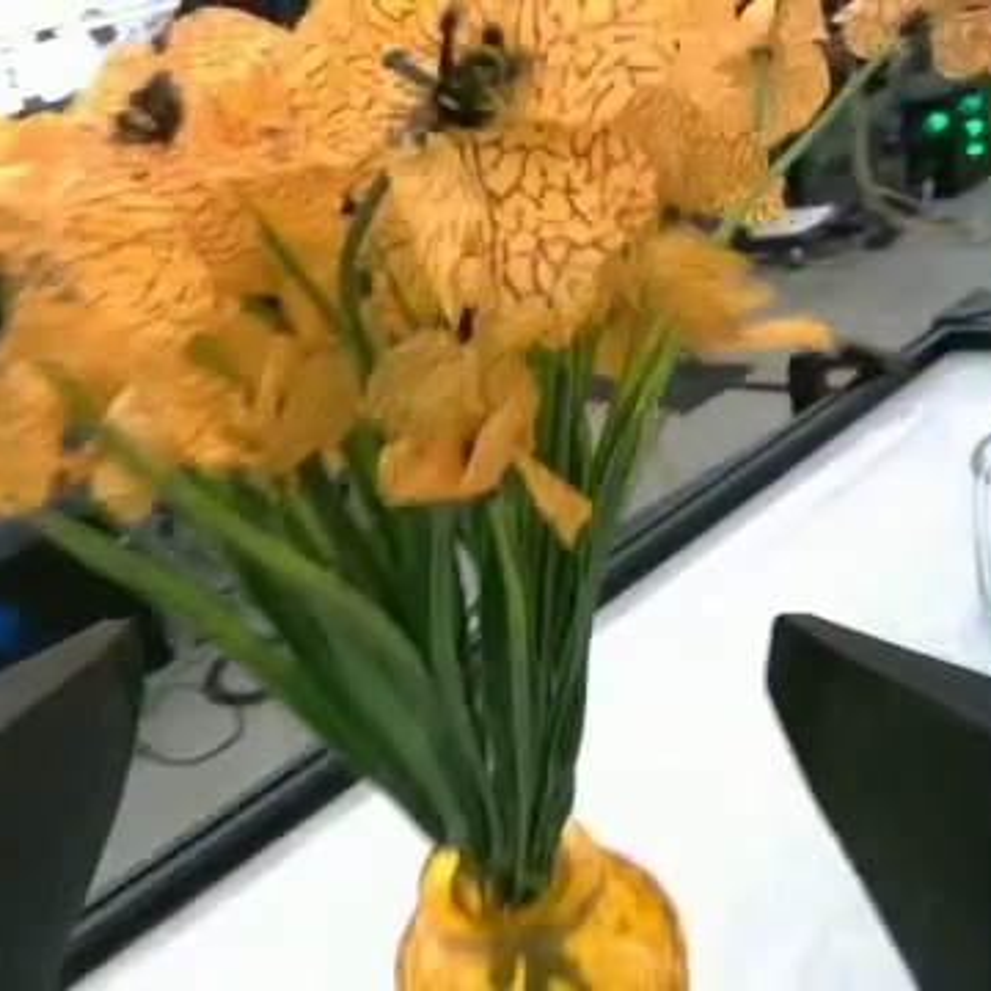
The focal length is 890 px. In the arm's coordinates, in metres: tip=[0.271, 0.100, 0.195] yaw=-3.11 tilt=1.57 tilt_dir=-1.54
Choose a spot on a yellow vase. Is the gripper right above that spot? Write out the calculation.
Yellow vase: at (551, 923)
Spot straight below the gripper: below the image
Gap right in the image ~ -0.001 m
Gap up in the image ~ 0.070 m
Image right, in the arm's axes = (cos(yaw), sin(yaw)) = (cos(-3.11), sin(-3.11)) = (-1.000, -0.032)
Image up, in the arm's axes = (-sin(yaw), cos(yaw)) = (0.032, -1.000)
Move = gap right * image right + gap up * image up = -0.001 * (-1.000, -0.032) + 0.070 * (0.032, -1.000) = (0.003, -0.070) m
Goal = tip + move = (0.271, 0.100) + (0.003, -0.070) = (0.274, 0.030) m
Length of the move = sqrt(0.003**2 + (-0.070)**2) = 0.070 m
Lined up (within 0.02 m)? 0.070 >= 0.02, so no
